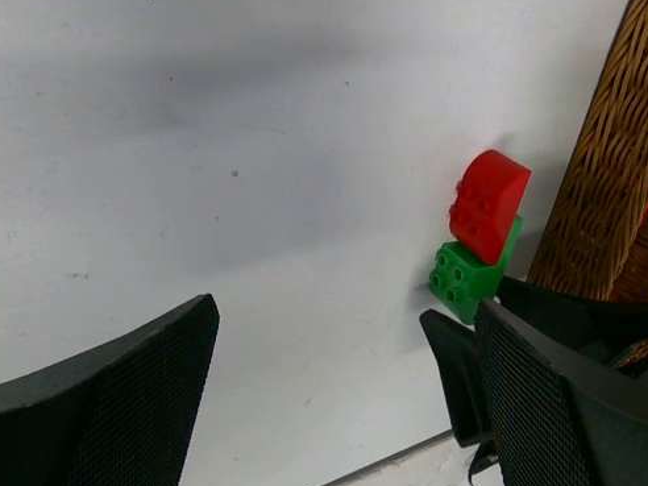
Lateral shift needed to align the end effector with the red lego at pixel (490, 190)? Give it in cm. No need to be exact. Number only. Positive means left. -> -7
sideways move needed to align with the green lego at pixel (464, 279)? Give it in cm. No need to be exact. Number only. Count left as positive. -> -6
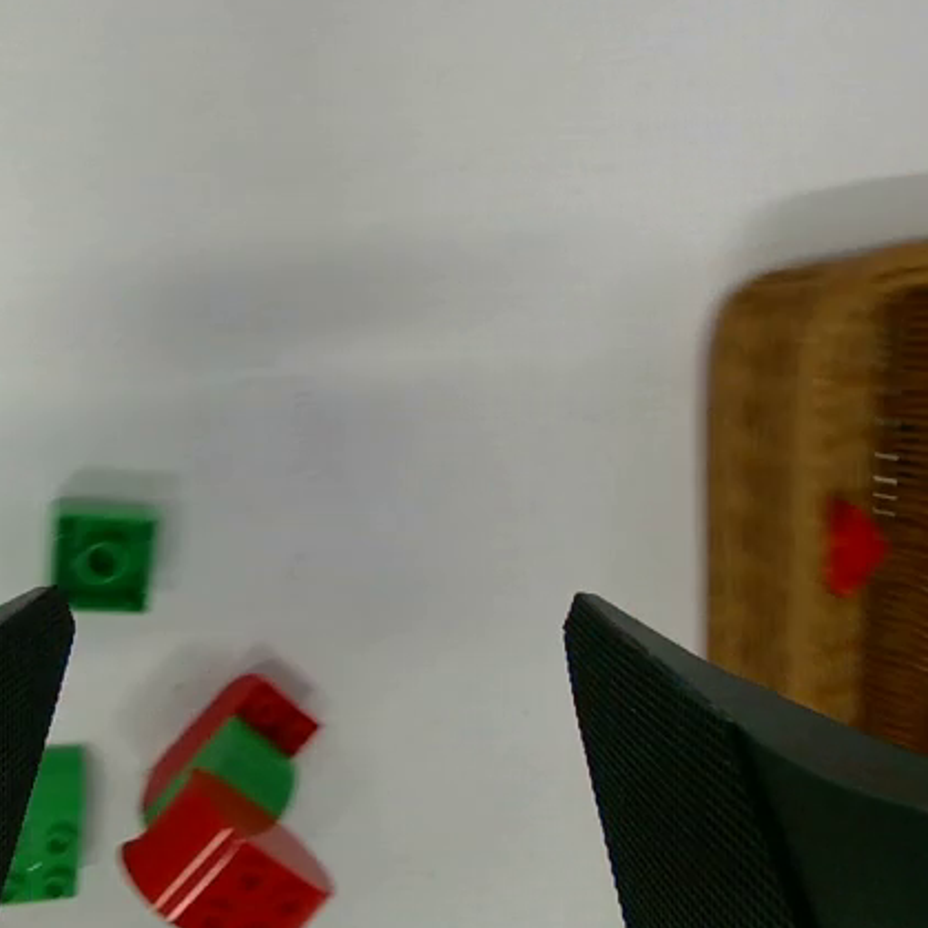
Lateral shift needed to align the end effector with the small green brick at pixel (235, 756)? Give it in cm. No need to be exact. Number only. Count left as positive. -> +3
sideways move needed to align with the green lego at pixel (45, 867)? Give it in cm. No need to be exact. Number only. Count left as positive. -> +9
